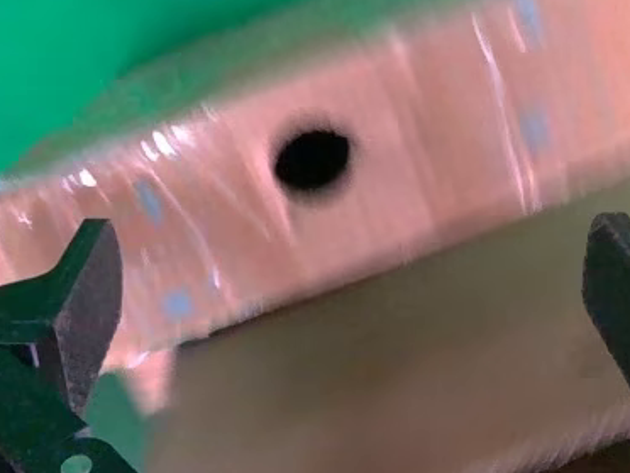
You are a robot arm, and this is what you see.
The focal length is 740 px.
Is the point at (73, 378) less than 0.069 metres from the camera?
A) No
B) Yes

A) No

Is the point at (248, 178) less than 0.29 metres from the camera?
A) Yes
B) No

A) Yes

Is the point at (9, 21) less than 0.61 metres from the camera?
A) No
B) Yes

B) Yes

Is the point at (66, 22) less than 0.2 metres from the camera?
A) Yes
B) No

B) No

